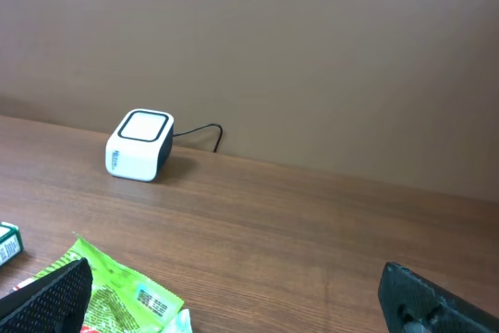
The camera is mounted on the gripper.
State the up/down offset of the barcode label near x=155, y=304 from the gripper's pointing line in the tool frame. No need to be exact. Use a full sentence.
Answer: In the wrist view, the vertical jog that puts the tool tip in line with the barcode label near x=155, y=304 is 15 cm down.
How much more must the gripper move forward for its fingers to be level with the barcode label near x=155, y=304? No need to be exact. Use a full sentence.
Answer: Ignoring sideways offset, the barcode label near x=155, y=304 is ahead of the fingertips along the tool axis by 12 cm.
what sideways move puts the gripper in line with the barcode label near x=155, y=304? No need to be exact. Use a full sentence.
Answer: The side offset from the fingertips to the barcode label near x=155, y=304 works out to 7 cm left.
